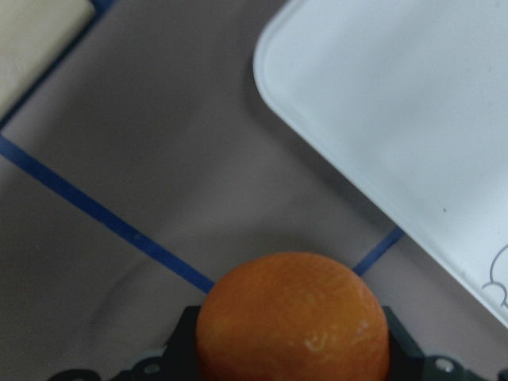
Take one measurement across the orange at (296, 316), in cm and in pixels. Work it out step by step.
Real size ≈ 7.0 cm
Opposite edges: (198, 316), (384, 316)
Apparent size = 384 - 198 = 186 px
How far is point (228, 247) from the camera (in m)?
0.248
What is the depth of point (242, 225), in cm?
24.5
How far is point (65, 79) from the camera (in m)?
0.197
